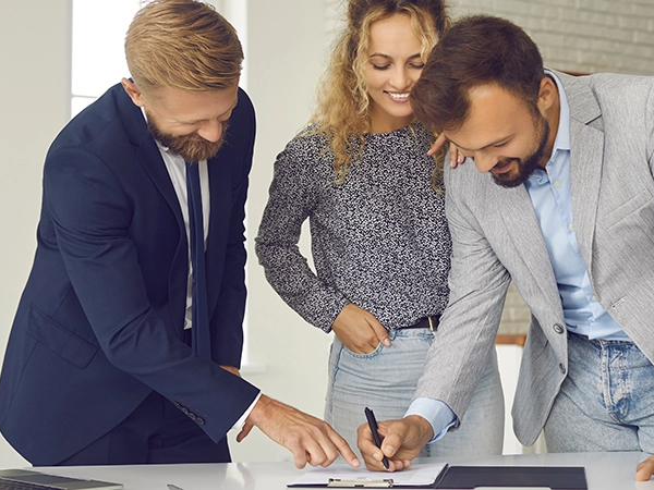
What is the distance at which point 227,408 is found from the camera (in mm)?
1804

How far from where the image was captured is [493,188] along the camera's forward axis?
2028 millimetres

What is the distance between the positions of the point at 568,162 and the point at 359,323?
595 mm

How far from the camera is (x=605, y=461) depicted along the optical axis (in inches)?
72.1

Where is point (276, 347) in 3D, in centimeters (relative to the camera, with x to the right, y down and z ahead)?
(-23, 47, 467)

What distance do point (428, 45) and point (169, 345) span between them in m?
0.87

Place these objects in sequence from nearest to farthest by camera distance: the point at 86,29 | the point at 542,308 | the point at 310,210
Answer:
the point at 542,308 < the point at 310,210 < the point at 86,29

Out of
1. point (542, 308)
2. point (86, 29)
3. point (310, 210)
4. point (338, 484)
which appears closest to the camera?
point (338, 484)

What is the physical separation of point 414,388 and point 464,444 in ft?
0.53

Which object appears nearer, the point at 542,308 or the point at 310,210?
the point at 542,308

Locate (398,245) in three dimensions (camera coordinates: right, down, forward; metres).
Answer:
(0.16, 0.00, 2.26)

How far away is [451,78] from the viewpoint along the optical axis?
1.78 metres

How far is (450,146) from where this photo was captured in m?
2.08

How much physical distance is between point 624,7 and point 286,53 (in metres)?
2.02

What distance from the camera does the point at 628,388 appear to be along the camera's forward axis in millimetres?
1926

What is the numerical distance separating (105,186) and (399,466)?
718 mm

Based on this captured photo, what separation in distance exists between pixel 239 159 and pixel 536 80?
65 centimetres

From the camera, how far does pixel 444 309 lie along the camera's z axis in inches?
89.1

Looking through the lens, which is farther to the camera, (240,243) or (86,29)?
(86,29)

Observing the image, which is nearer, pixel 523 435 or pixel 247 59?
pixel 523 435

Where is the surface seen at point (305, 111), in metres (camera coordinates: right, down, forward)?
(-0.10, -0.62, 4.74)

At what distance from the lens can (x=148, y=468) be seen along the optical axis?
5.98ft

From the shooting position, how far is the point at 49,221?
1.97 m
